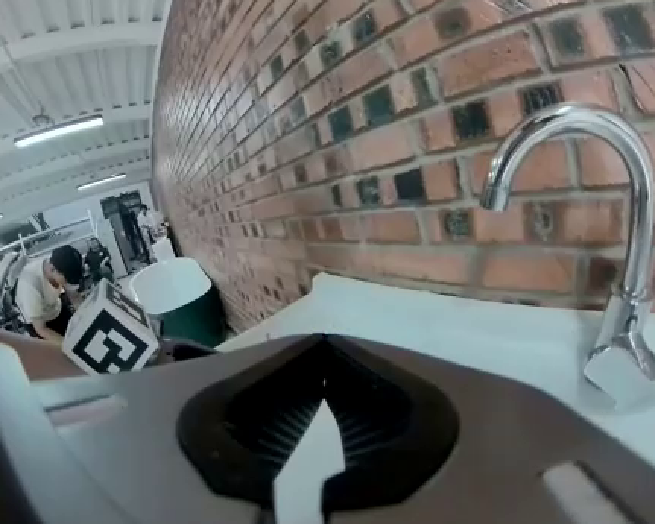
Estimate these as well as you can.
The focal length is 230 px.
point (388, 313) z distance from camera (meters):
0.39
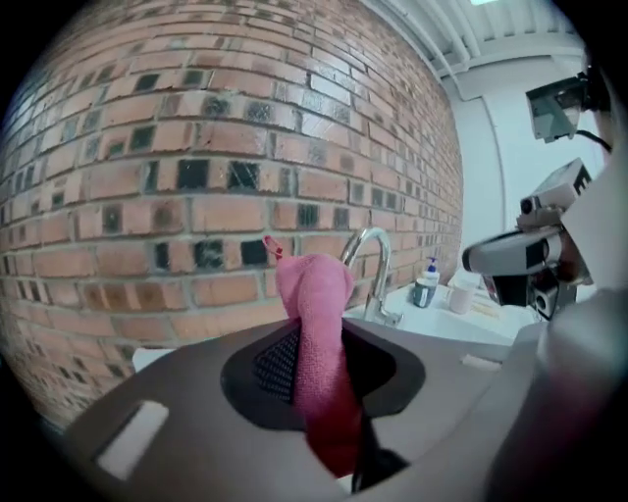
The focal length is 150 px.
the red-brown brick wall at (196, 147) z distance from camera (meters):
0.16
